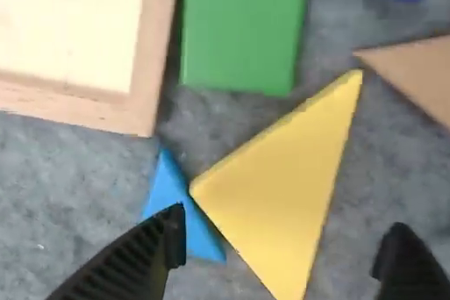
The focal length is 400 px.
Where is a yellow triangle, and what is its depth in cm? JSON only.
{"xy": [278, 197], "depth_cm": 13.8}
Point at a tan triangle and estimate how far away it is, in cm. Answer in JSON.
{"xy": [427, 76], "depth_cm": 12.6}
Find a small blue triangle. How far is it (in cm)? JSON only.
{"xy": [168, 191], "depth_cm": 13.9}
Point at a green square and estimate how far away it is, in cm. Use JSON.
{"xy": [243, 27], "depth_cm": 12.1}
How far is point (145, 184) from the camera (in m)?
0.145
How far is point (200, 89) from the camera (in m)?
0.134
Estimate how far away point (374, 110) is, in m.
0.137
